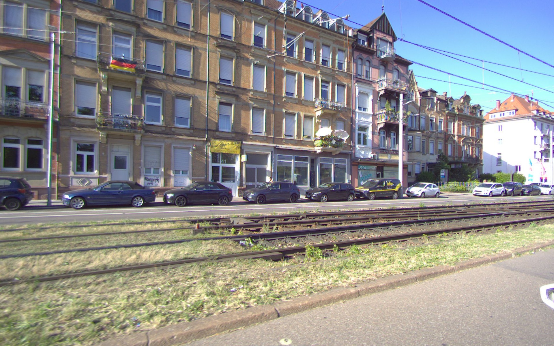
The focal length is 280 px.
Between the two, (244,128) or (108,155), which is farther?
(244,128)

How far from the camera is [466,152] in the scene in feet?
170

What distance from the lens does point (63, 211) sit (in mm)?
12711

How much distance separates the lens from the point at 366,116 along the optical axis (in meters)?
30.8

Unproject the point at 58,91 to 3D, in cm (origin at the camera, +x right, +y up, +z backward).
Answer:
(-1363, 495, -1752)

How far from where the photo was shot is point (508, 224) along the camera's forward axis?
9.56 meters

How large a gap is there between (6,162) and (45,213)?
37.7 ft

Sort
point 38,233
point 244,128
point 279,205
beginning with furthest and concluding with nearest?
point 244,128 > point 279,205 > point 38,233

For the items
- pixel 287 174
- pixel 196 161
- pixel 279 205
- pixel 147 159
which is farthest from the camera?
pixel 287 174

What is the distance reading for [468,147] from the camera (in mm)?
51657

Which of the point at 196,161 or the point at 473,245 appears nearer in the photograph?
the point at 473,245

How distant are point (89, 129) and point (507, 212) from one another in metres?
23.4

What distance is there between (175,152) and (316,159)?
13.0 metres

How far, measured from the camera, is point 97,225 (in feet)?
25.3

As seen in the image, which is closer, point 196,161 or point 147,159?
point 147,159

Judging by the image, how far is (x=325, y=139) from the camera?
87.8ft

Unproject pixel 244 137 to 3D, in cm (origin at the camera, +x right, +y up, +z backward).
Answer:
(-287, 301, -2355)

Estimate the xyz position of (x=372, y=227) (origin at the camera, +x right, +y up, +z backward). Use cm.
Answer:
(283, -151, -859)

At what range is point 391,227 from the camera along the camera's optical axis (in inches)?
347

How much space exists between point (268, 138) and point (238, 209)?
38.8ft

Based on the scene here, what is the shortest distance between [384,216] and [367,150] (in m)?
21.5

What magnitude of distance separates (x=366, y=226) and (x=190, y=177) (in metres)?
15.9

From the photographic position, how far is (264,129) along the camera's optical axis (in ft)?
80.5
